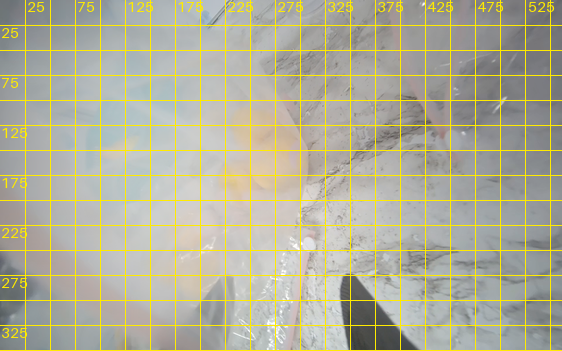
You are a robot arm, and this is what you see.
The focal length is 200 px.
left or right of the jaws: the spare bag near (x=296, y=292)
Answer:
right
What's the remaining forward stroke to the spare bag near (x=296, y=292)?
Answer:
0.11 m
